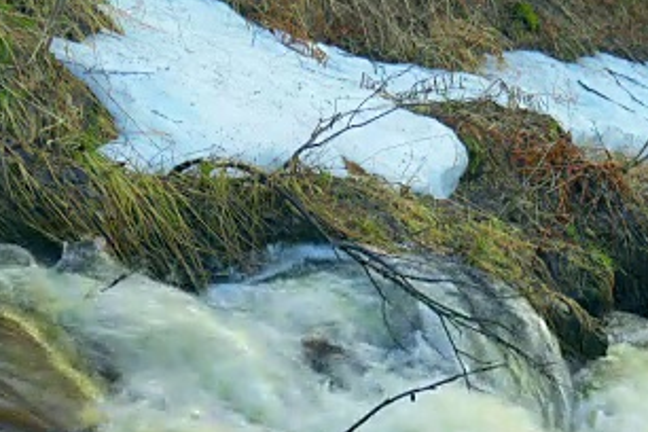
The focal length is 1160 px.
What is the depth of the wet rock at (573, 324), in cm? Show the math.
Endpoints: (555, 295), (594, 360)
Actual size ≈ 35.6 cm
Size in the image = √((594 − 555)² + (360 − 295)²) = 76 px
Depth = focal length × actual size / size in the image = 1160 × 35.6 / 76 = 543.4 cm
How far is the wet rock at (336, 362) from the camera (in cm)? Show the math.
Endpoints: (301, 340), (350, 385)
Actual size ≈ 26.1 cm
Size in the image = √((350 − 301)² + (385 − 340)²) = 67 px
Depth = focal length × actual size / size in the image = 1160 × 26.1 / 67 = 451.9 cm
